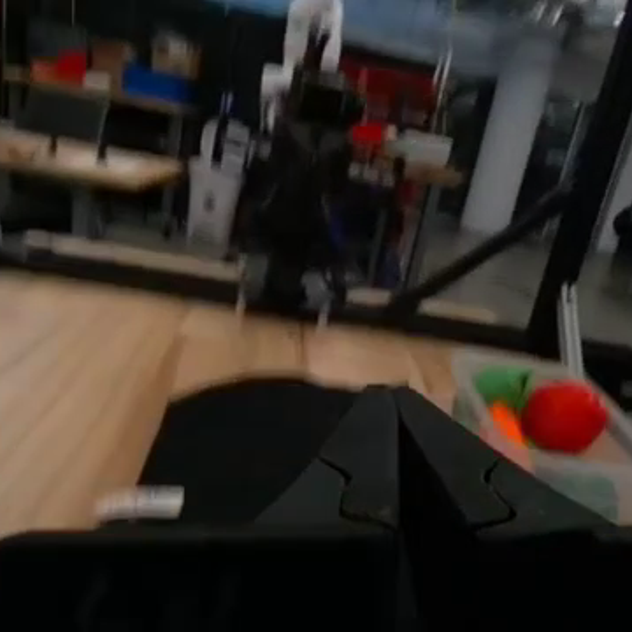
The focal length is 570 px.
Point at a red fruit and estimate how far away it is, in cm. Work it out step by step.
Pixel: (562, 413)
Edge pixels: (522, 416), (608, 416)
Size in pixels = 608 - 522 = 86 px
Physical size ~ 6.4 cm
Depth = focal length * physical size / size in pixels = 570 * 6.4 / 86 = 42.4 cm
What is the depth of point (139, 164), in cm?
226.4
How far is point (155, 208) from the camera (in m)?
3.695
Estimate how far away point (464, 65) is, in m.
4.785
